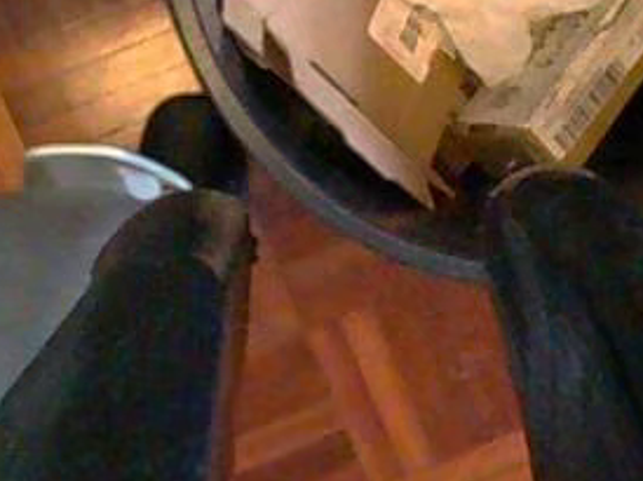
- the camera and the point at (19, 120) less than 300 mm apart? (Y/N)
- N.
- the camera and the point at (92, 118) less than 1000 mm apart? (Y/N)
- Y.
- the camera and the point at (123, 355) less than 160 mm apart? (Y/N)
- Y.
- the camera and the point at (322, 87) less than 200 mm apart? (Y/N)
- N.
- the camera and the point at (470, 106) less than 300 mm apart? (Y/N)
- N.
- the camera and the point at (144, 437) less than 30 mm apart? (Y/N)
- N.
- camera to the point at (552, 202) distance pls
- ~85 mm.
